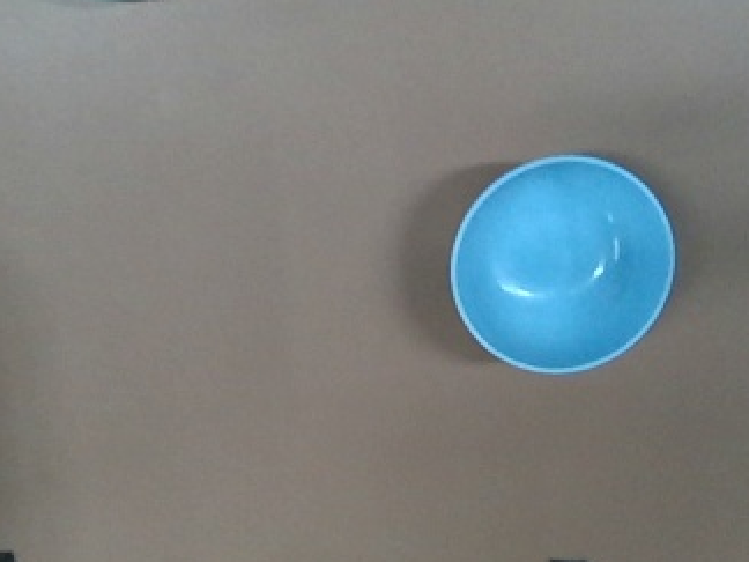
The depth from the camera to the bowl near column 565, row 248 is 577 mm.
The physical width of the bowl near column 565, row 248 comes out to 133 mm.
